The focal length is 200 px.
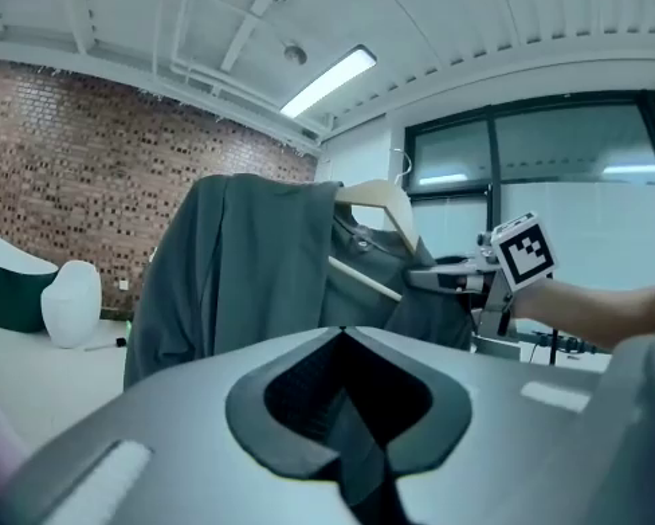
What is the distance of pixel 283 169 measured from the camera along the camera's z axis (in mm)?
2580

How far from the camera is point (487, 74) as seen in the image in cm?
95.1

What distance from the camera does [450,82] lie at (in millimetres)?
1212

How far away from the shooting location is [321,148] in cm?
273.2

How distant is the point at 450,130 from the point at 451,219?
1042 millimetres

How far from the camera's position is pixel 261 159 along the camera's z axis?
92.60 inches

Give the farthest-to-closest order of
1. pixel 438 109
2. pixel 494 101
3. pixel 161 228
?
pixel 161 228 → pixel 438 109 → pixel 494 101

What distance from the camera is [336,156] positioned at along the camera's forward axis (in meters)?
2.529

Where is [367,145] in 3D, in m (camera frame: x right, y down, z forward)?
(0.457, -1.373, 2.108)

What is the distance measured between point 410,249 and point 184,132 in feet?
8.652

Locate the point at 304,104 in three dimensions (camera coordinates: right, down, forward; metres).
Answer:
(-0.258, -1.535, 1.623)

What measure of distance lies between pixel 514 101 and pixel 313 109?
234.7 centimetres

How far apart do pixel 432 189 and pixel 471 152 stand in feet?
1.904

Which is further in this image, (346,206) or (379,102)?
(379,102)

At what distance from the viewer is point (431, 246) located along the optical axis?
1848mm

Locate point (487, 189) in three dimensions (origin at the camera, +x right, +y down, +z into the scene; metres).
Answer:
(1.400, -0.598, 1.385)

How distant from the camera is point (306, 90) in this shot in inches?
55.96

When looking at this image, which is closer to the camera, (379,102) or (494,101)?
(494,101)

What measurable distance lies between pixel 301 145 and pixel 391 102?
138.7 centimetres

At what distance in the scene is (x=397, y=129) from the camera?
1905 millimetres

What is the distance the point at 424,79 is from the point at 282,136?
6.142 ft

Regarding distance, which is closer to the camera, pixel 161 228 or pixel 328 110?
pixel 161 228

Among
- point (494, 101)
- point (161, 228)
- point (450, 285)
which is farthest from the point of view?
point (161, 228)
